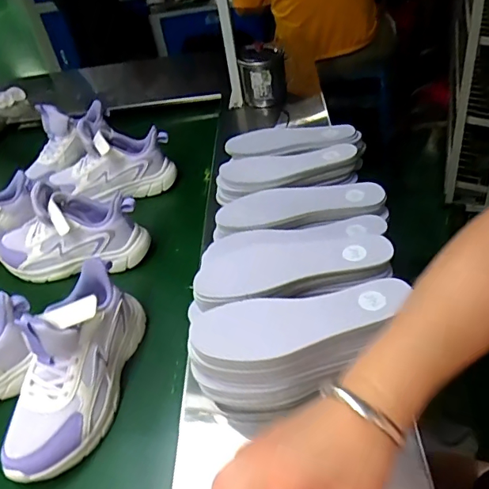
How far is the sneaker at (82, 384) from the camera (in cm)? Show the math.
Opposite edges: (103, 260), (22, 483)
Actual span across the view ~ 26.2 cm
Apparent span = sqrt((103 - 22)**2 + (483 - 260)**2) = 237 px
Focal length ~ 470 px
Distance from the camera = focal length * actual span / apparent span = 470 * 26.2 / 237 = 52.0 cm
